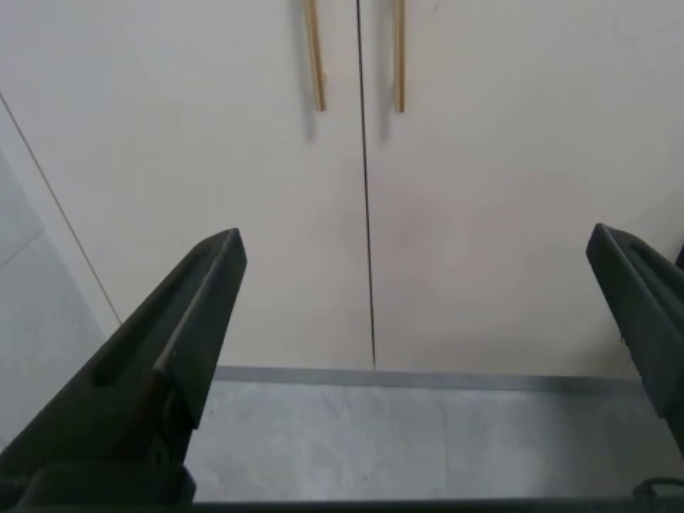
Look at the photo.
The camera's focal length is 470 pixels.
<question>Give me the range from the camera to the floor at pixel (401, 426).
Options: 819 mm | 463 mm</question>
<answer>819 mm</answer>
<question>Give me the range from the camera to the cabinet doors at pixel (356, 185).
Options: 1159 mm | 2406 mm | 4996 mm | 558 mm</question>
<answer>558 mm</answer>
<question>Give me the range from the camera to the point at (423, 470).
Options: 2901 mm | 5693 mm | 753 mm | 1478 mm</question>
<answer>753 mm</answer>
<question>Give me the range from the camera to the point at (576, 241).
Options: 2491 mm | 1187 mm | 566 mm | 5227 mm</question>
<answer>566 mm</answer>
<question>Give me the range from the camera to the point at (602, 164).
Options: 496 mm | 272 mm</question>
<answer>496 mm</answer>
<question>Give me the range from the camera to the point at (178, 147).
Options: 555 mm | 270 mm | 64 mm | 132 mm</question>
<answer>555 mm</answer>
